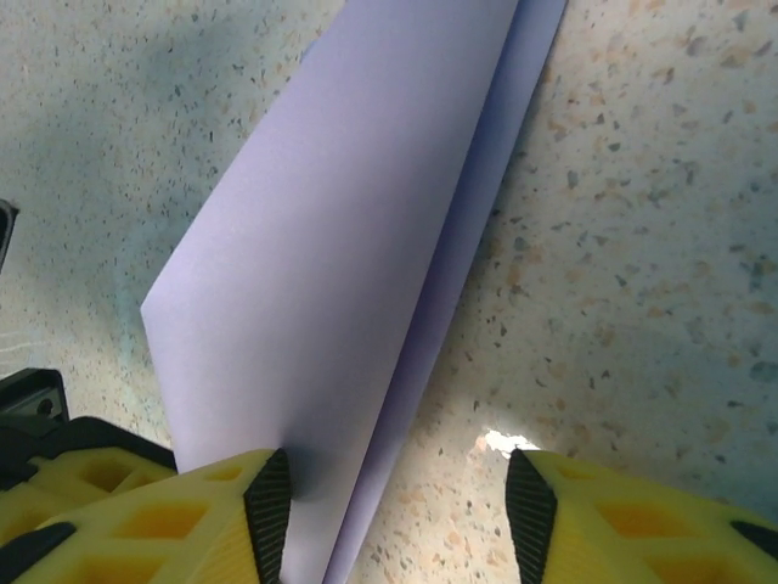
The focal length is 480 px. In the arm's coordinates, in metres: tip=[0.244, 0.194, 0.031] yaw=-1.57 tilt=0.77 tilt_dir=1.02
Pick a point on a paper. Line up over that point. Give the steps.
Paper: at (282, 304)
Where the gripper would land: (463, 436)
Offset right in the image ≈ -0.017 m
Offset up in the image ≈ 0.034 m
Image right, in the arm's axes = (cos(yaw), sin(yaw)) = (cos(-1.57), sin(-1.57)) = (0.001, -1.000)
Image up, in the arm's axes = (-sin(yaw), cos(yaw)) = (1.000, 0.001)
Move = offset right × image right + offset up × image up = -0.017 × (0.001, -1.000) + 0.034 × (1.000, 0.001) = (0.034, 0.017) m
Target = tip + move = (0.244, 0.194) + (0.034, 0.017) = (0.278, 0.211) m
Length of the move = √(0.034² + 0.017²) = 0.038 m
Lined up to begin with (within 0.02 m)? 0.038 ≥ 0.02, so no
